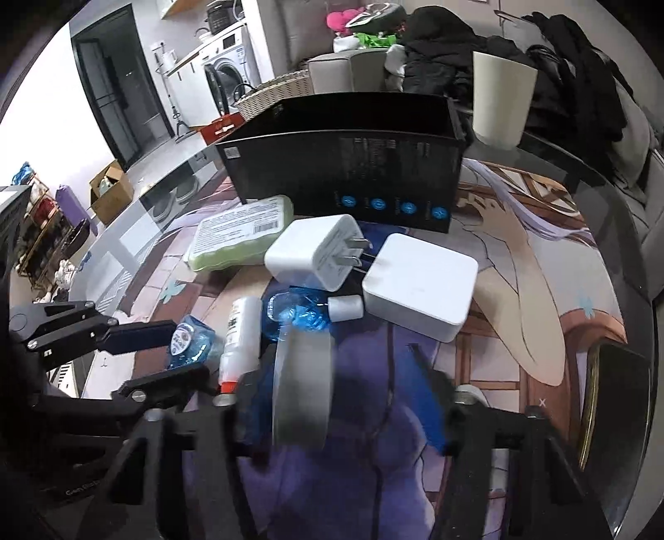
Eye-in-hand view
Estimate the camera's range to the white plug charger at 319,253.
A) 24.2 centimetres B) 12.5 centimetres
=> B) 12.5 centimetres
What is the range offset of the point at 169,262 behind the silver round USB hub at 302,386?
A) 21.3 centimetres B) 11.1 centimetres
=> B) 11.1 centimetres
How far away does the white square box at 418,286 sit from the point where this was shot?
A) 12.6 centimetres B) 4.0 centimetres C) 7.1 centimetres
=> A) 12.6 centimetres
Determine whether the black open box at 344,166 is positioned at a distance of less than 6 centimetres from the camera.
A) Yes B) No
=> B) No
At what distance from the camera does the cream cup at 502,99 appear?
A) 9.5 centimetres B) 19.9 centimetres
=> B) 19.9 centimetres
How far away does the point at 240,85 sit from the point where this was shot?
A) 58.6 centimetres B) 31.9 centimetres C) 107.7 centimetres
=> C) 107.7 centimetres
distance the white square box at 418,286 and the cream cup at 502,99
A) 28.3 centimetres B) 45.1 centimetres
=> A) 28.3 centimetres
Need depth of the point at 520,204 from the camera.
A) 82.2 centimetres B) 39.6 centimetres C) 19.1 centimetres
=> C) 19.1 centimetres
